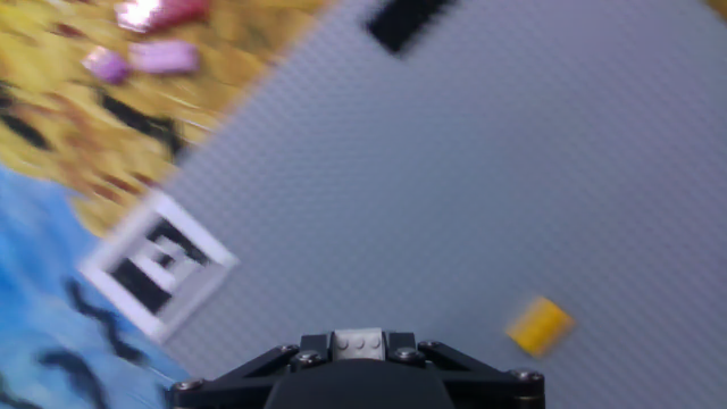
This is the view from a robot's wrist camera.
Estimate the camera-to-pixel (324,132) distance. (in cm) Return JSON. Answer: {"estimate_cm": 32.1}
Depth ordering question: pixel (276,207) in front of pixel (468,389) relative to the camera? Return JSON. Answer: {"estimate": false}
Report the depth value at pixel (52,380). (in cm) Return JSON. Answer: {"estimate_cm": 32.2}
